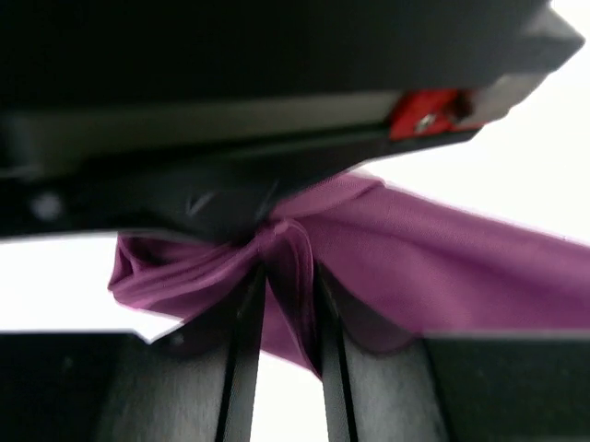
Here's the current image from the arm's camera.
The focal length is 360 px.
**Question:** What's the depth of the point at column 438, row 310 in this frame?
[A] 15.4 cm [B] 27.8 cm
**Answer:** [A]

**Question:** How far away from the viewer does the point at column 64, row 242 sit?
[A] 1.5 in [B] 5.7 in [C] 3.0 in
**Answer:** [B]

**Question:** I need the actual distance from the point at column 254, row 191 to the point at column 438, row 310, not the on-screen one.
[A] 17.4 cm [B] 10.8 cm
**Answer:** [B]

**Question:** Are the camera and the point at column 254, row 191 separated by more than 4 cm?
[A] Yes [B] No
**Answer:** [A]

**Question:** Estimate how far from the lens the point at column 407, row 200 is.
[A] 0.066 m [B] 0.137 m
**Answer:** [B]

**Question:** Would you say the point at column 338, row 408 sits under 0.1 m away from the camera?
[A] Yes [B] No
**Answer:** [A]

